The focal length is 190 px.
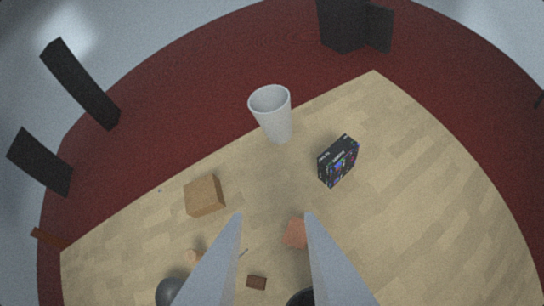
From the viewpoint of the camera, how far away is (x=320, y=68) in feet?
5.02

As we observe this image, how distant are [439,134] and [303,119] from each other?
0.30m

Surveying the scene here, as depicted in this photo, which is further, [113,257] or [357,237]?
[113,257]

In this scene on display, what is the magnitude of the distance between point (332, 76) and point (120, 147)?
226.1 cm

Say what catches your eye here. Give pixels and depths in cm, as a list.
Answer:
- bowl [167,291]: 25.1 cm
- box [337,160]: 25.5 cm
- block [295,234]: 25.8 cm
- cup [274,119]: 30.6 cm
- cylinder [193,255]: 25.4 cm

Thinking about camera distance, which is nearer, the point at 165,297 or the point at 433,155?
the point at 165,297

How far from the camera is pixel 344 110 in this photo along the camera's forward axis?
386mm

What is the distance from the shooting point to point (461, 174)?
0.24m

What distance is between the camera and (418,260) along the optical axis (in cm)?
20.3

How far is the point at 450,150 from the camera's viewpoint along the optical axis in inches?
10.74

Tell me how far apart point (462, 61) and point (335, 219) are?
99.90 inches

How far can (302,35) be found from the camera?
1.97m

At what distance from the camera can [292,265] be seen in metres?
0.25

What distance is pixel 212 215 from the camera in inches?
12.94

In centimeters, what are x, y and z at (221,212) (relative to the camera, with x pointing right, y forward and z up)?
(-9.1, 32.8, -10.7)

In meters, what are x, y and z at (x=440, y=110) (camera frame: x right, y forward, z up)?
(1.256, 1.029, 0.320)

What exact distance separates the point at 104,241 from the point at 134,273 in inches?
6.64

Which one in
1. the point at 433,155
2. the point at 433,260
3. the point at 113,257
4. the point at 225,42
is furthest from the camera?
the point at 225,42
